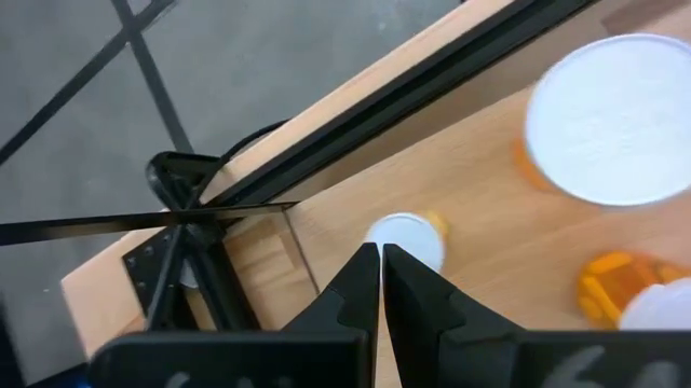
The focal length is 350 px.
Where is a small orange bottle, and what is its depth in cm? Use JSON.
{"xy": [622, 273], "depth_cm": 14.3}
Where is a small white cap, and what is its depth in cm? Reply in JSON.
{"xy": [404, 230], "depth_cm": 11.6}
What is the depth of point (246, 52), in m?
1.231
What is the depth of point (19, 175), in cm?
170.0
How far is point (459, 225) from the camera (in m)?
0.167
